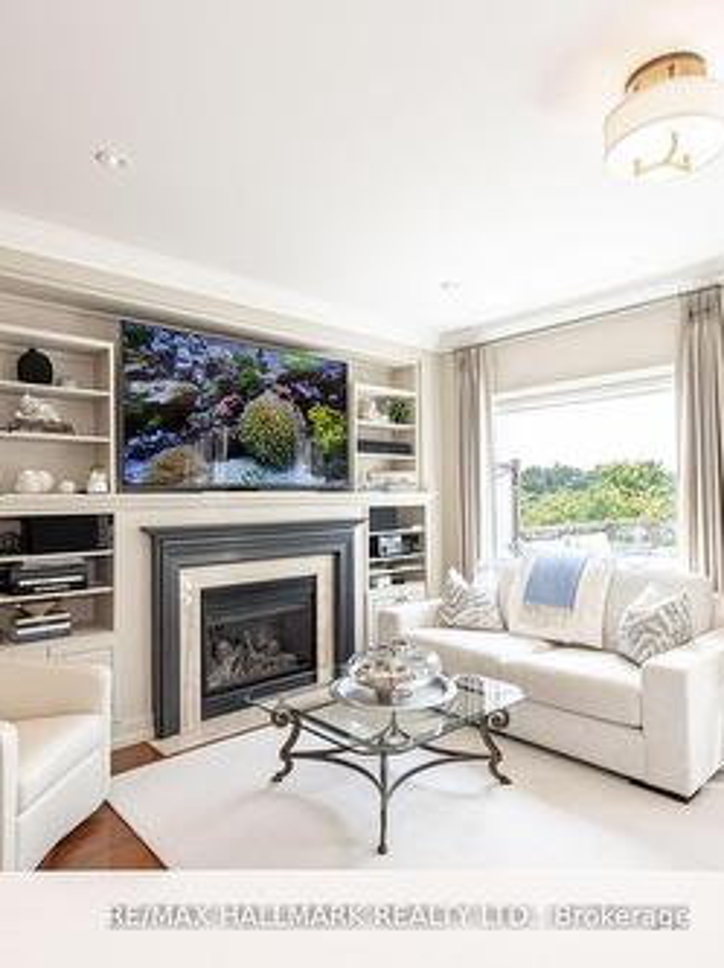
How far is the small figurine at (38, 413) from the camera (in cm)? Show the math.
Edges: (9, 422), (74, 428)
True size ~ 32.9 cm
Apparent size = sqrt((74 - 9)**2 + (428 - 422)**2) = 65 px
Focal length ~ 610 px
Depth = focal length * true size / apparent size = 610 * 32.9 / 65 = 308.8 cm
